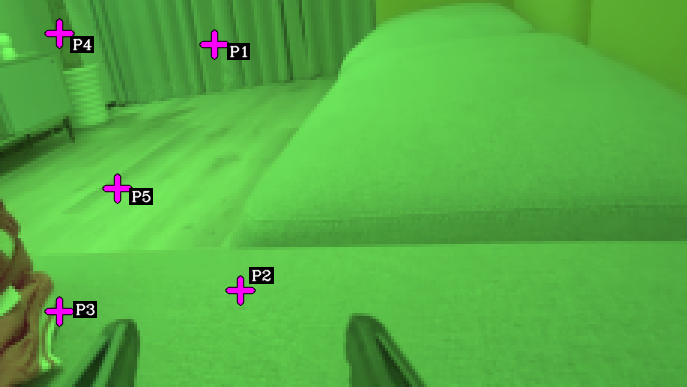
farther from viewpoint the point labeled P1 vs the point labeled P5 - The point labeled P1.
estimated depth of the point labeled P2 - 32.2 cm.
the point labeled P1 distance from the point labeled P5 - 200.3 cm.
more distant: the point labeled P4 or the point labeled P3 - The point labeled P4.
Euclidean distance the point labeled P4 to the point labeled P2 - 330.4 cm.
